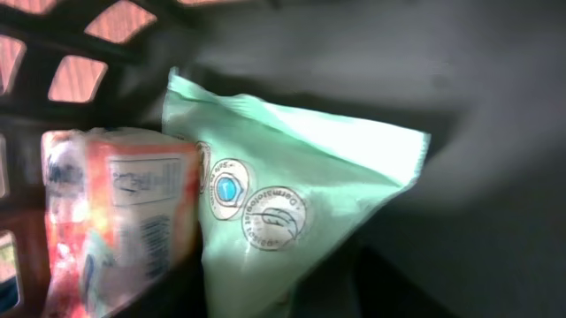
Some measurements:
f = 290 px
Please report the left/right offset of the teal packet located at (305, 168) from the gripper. 6mm to the right
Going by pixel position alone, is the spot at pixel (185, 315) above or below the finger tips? below
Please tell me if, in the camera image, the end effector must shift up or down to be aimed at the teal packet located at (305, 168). up
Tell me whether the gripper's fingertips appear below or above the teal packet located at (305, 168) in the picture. below
